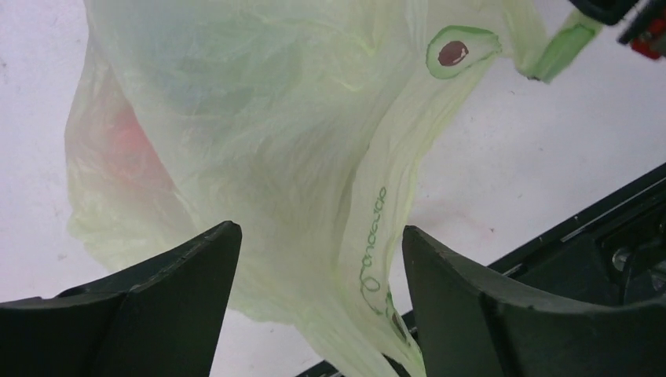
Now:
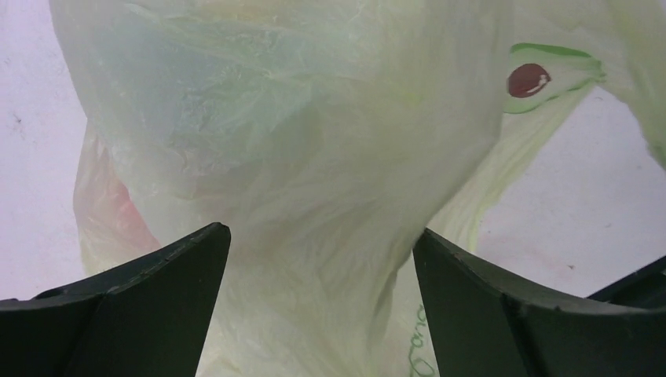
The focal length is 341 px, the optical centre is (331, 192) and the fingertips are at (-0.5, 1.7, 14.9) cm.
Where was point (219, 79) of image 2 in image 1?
[225, 18]
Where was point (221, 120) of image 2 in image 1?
[225, 50]
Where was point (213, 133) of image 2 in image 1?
[217, 60]
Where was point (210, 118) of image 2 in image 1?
[215, 48]
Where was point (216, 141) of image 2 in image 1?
[218, 68]
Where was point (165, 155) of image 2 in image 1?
[172, 79]
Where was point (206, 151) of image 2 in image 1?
[208, 76]
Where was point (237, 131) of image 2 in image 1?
[237, 60]
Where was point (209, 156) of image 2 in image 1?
[211, 80]
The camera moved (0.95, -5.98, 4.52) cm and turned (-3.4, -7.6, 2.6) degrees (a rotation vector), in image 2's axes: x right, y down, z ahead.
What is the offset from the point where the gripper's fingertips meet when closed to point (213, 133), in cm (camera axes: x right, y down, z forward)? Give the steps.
Same point in image 1: (217, 60)
Lens distortion: small
Corrected for the turn = (217, 60) rotated by (3.4, 7.6, -2.6) degrees = (257, 46)
Parallax in y = 46 − 133 = -87 px
Pixels from centre = 46 − 192 = -146 px
Depth = (focal length × move down − pixels from centre × move ahead) / parallax = (341 × (-5.98) − (-146) × 4.52) / (-87) = (-2039.18 − (-659.92)) / (-87) = -1379.26 / (-87) = 15.9 cm
Right of the camera = (x − centre x) × depth / focal length = (213 − 331) × 15.9 / 341 = -5.5 cm
Down from the camera = (y − centre y) × depth / focal length = (133 − 192) × 15.9 / 341 = -2.8 cm
Offset = (right, down, depth) − fingertips = (-5.5, -2.8, 15.9) − (-0.5, 1.7, 14.9) = (-5.0, -4.5, 1.0) cm
Between the fingers? no
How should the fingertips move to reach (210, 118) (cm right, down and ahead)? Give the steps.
Same point in image 1: (215, 48)
Lens distortion: small
Corrected for the turn = (215, 48) rotated by (3.4, 7.6, -2.6) degrees = (255, 34)
Parallax in y = 34 − 118 = -84 px
Pixels from centre = 34 − 192 = -158 px
Depth = (focal length × move down − pixels from centre × move ahead) / parallax = (341 × (-5.98) − (-158) × 4.52) / (-84) = (-2039.18 − (-714.16)) / (-84) = -1325.02 / (-84) = 15.8 cm
Right of the camera = (x − centre x) × depth / focal length = (210 − 331) × 15.8 / 341 = -5.6 cm
Down from the camera = (y − centre y) × depth / focal length = (118 − 192) × 15.8 / 341 = -3.4 cm
Offset = (right, down, depth) − fingertips = (-5.6, -3.4, 15.8) − (-0.5, 1.7, 14.9) = (-5.1, -5.1, 0.9) cm
Between the fingers? no
